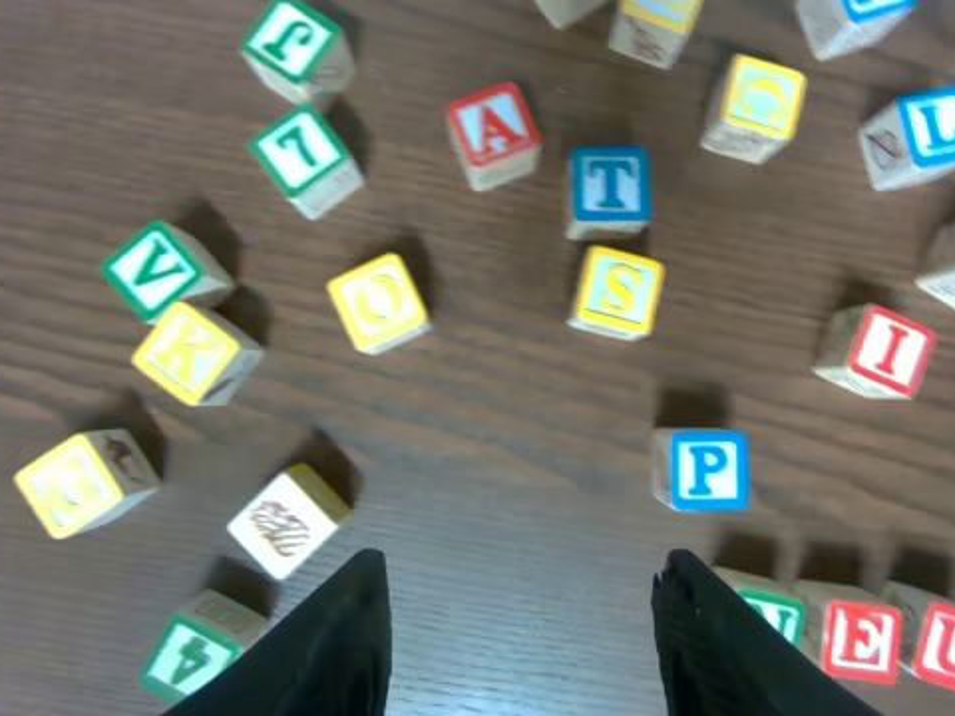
In the image, going from the green cube near [162, 271] to the plain yellowish cube near [90, 478], is the direction up or down?
Down.
Should the robot move its gripper left or right to get away from the plain yellowish cube near [90, 478]?
Right.
Does the green cube near [162, 271] have to be pushed rightward to align with the gripper, assuming the gripper remains in place?
Yes.
